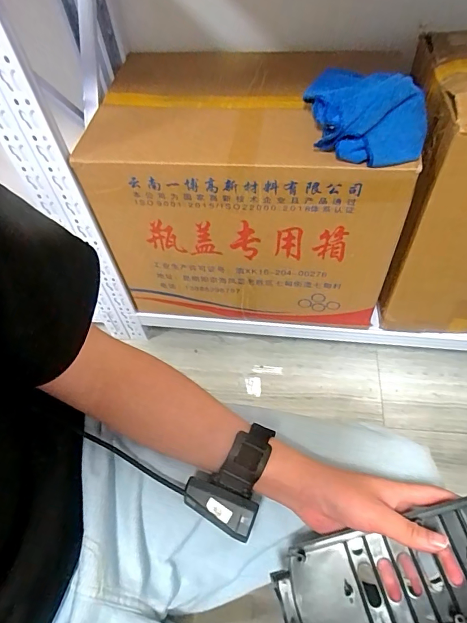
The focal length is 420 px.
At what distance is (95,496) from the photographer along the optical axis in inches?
15.15

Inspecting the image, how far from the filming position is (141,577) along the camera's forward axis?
0.390 m

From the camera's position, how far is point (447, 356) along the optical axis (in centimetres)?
111.5

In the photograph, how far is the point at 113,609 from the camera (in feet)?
1.172

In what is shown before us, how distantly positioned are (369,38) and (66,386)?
870mm

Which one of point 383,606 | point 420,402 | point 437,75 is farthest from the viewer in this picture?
point 420,402

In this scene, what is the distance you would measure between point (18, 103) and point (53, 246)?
420 mm

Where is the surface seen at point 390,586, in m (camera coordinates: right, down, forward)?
(0.139, 0.243, 0.369)

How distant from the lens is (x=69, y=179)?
75.6 cm

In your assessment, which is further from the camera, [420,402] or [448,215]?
[420,402]

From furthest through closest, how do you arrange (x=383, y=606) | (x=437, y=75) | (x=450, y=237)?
1. (x=450, y=237)
2. (x=437, y=75)
3. (x=383, y=606)

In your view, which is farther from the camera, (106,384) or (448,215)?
(448,215)

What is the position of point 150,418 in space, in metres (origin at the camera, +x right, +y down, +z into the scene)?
(-0.077, 0.099, 0.388)

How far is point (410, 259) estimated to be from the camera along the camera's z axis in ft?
2.685

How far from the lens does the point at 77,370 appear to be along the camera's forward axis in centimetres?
36.4

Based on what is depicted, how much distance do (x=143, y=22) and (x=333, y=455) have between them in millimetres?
1032

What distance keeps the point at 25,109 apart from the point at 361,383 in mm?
937

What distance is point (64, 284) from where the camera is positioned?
380 mm

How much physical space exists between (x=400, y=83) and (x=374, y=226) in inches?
8.74

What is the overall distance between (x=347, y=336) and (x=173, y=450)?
0.729 meters

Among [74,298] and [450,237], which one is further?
[450,237]

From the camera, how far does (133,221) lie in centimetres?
82.3

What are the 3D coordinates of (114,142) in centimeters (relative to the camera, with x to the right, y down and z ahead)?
(-21.1, -29.9, 73.9)
